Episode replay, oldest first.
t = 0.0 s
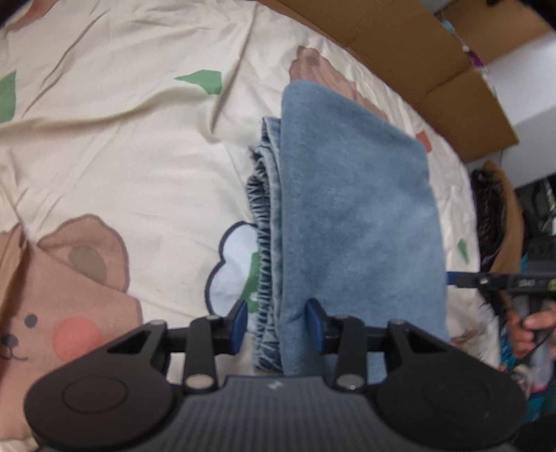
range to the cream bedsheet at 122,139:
16.9 centimetres
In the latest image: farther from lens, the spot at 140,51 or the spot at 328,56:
the spot at 328,56
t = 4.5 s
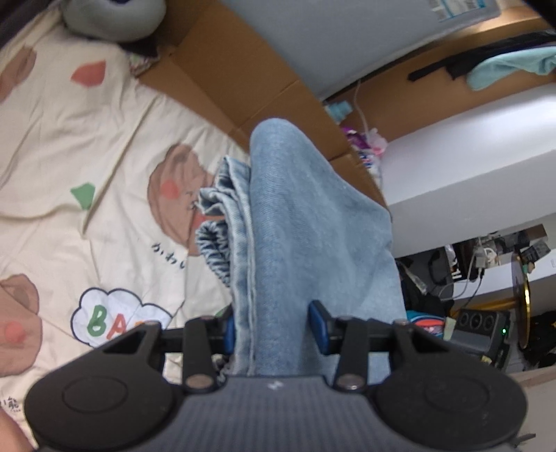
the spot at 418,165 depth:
66.4 centimetres
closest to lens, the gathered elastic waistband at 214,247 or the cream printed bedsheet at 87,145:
the gathered elastic waistband
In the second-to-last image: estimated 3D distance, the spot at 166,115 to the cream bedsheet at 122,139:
4.5 centimetres
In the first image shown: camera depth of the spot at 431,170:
42.2 centimetres
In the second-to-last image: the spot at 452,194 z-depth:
44.9 centimetres
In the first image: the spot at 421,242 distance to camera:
23.7 centimetres
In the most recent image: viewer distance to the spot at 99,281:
31.9 centimetres
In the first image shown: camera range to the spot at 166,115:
18.9 centimetres
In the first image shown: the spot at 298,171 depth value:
16.7 centimetres
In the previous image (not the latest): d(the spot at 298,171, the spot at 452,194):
46.6 centimetres
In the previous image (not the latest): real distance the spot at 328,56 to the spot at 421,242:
33.9 centimetres
